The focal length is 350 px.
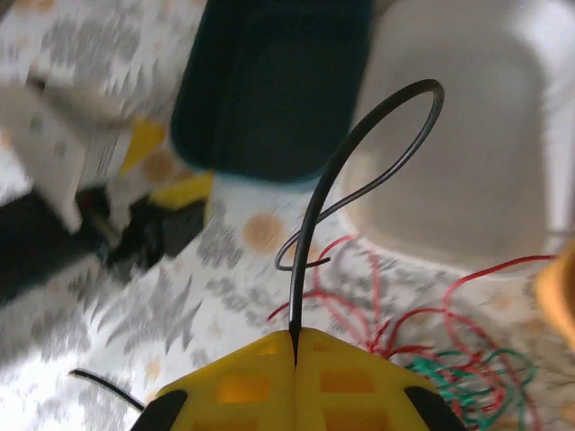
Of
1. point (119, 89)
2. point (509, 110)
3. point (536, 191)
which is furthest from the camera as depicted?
point (119, 89)

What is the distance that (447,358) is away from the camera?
29.1 cm

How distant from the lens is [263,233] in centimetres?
34.8

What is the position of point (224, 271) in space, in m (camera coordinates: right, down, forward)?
(-0.065, 0.056, 0.346)

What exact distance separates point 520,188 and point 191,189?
28.0 cm

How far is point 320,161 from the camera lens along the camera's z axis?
0.350m

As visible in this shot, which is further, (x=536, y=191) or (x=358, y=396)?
(x=536, y=191)

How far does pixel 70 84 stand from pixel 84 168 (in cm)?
4.4

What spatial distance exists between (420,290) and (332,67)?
0.797 ft

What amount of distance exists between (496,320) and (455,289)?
3.9cm

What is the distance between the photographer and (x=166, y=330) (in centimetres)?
34.2

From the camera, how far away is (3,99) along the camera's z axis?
0.172 m

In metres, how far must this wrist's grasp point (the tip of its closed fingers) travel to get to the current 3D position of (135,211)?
0.164

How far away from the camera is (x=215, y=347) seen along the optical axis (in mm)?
329

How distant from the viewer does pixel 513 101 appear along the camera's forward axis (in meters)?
0.328

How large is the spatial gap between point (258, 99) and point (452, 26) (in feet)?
0.668

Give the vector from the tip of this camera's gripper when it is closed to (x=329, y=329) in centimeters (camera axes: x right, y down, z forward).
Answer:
(3.4, 6.7, 22.1)

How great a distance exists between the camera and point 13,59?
47.4cm

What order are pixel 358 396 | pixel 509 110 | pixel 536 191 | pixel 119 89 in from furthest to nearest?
pixel 119 89, pixel 509 110, pixel 536 191, pixel 358 396

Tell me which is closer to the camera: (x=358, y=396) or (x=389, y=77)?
(x=358, y=396)

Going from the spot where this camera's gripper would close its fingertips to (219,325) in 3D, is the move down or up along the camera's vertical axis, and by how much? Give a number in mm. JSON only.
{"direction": "down", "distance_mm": 69}

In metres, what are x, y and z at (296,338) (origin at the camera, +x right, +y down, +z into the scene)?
(0.001, 0.030, 0.084)

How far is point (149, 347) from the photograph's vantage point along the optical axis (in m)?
0.341

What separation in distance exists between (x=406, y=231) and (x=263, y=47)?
258 millimetres

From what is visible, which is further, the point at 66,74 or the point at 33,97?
the point at 66,74

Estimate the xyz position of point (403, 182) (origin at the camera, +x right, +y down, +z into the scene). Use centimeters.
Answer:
(10.7, -3.1, 33.1)

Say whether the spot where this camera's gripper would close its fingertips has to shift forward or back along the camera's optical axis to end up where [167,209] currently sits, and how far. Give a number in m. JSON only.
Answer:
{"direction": "forward", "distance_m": 0.133}
